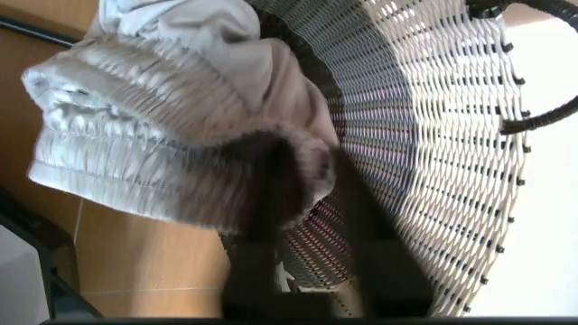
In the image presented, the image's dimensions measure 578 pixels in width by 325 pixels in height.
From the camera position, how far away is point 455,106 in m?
0.372

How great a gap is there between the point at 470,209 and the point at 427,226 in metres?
0.066

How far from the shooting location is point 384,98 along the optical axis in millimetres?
473

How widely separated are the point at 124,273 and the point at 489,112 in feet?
2.179

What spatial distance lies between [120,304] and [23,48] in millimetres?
483

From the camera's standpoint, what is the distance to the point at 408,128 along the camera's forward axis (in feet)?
1.484

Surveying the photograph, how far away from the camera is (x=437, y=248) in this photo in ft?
1.347

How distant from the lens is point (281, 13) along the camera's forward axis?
49.1 centimetres

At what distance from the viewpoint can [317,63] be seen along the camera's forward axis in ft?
1.789

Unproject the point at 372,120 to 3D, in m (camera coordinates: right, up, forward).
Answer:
(0.147, 0.076, 0.513)

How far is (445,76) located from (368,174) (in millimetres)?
215

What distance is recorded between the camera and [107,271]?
0.558 metres

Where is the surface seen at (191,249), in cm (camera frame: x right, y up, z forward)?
(-20.8, -18.4, 63.4)

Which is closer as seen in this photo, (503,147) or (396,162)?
(503,147)

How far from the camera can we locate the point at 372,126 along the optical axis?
20.36 inches

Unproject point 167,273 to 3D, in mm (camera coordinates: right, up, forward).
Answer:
(-255, -232, 619)

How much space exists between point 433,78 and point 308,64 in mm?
253

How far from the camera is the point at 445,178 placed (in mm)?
412

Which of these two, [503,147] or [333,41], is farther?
[333,41]

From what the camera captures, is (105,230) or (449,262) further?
(105,230)

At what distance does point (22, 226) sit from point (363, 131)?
1.633 feet
